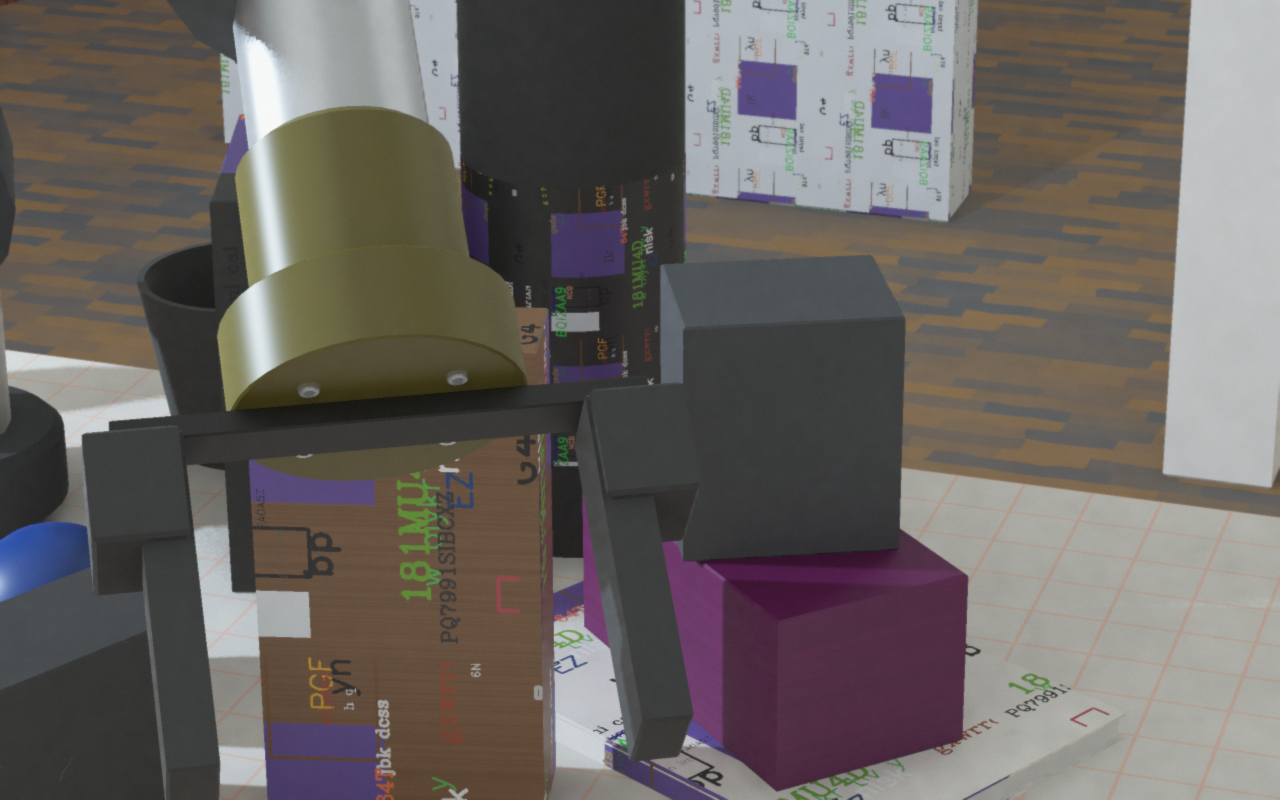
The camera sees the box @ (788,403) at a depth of 1142 millimetres.
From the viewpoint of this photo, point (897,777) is 1154 millimetres away.
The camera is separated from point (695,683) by 1183 millimetres.
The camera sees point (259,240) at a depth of 785 millimetres.
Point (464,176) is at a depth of 1308 millimetres.
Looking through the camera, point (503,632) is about 1120 millimetres away.
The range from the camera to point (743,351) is 1132 millimetres.
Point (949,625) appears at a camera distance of 1155 millimetres.
